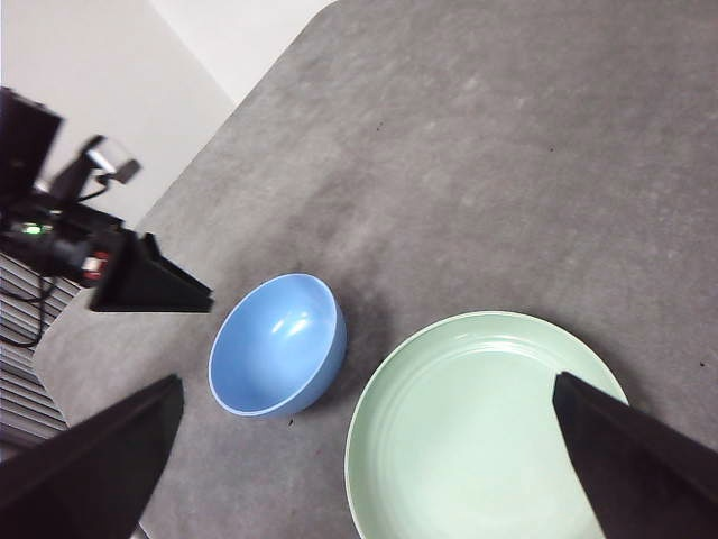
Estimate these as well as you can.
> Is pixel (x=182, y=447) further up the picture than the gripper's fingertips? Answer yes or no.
No.
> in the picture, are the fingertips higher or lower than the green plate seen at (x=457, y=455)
Higher.
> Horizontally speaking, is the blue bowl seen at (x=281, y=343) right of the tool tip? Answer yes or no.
No.
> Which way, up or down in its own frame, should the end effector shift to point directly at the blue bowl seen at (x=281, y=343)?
Down.
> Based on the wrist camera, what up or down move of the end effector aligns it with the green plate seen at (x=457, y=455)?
Down by 184 mm.
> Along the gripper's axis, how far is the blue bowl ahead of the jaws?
About 334 mm.
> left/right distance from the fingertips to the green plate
Right by 63 mm.
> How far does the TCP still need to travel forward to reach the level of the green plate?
About 185 mm.
